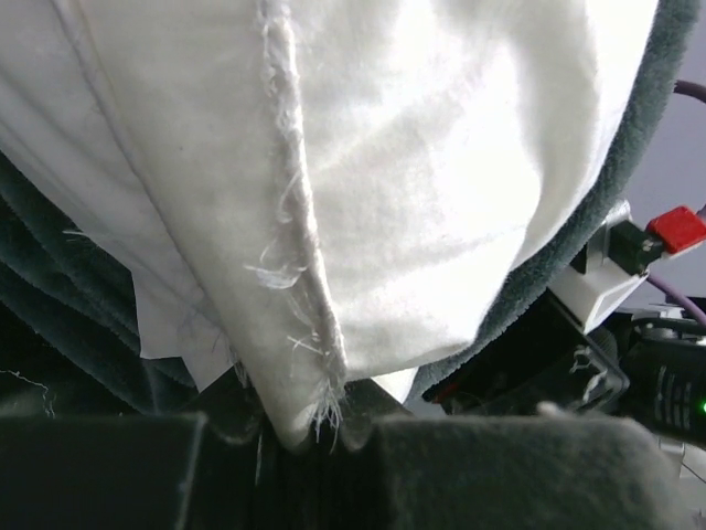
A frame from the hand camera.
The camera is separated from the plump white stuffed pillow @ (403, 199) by nine centimetres.
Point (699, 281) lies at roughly sixty-nine centimetres from the camera.
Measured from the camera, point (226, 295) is eight centimetres away.
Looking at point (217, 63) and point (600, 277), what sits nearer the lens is point (217, 63).
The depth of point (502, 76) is ten centimetres.
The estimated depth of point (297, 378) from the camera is eight centimetres.
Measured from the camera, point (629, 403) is twenty-eight centimetres away.
